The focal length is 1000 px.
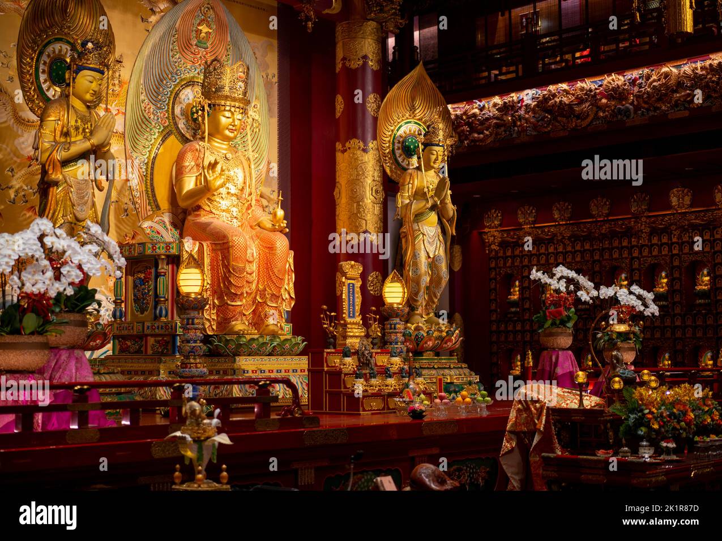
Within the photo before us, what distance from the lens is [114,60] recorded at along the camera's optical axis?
754 centimetres

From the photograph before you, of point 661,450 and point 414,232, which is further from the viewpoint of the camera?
point 414,232

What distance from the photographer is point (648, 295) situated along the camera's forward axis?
6097mm

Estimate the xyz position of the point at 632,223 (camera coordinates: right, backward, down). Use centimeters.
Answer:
(267, -984, -47)

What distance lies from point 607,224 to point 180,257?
15.6ft

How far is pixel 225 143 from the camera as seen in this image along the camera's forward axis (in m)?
8.08

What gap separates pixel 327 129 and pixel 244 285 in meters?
2.66

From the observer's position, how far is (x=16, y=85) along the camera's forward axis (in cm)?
749

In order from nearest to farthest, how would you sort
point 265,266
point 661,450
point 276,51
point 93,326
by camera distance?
point 661,450
point 93,326
point 265,266
point 276,51

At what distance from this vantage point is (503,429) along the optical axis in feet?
20.5

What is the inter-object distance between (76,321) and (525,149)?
246 inches

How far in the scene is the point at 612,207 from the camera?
9919mm

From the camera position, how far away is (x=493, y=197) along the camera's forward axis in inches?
419

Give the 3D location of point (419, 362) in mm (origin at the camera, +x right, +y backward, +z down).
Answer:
(469, -8017, 739)

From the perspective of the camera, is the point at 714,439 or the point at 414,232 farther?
the point at 414,232

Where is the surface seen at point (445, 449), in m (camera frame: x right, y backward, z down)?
(0.50, -5.82, 1.04)

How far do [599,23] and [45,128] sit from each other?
534cm

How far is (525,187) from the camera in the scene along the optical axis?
395 inches

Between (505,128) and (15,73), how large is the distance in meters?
4.68

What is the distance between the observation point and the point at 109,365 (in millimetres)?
6786

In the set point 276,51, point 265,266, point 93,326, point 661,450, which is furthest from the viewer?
point 276,51
